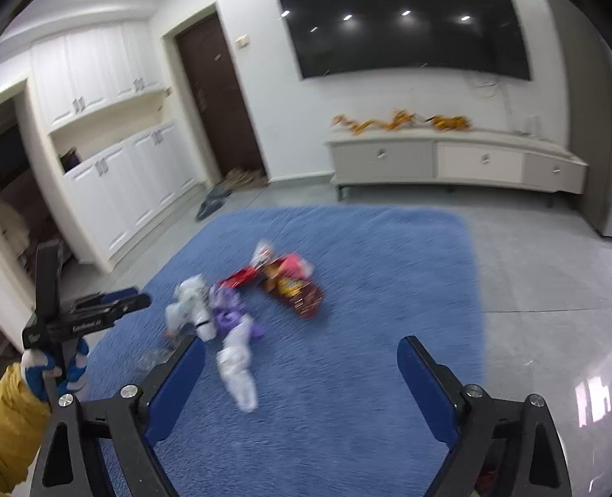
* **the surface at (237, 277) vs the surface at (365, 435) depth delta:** 8 inches
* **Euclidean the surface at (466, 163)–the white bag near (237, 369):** 60 inches
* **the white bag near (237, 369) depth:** 9 inches
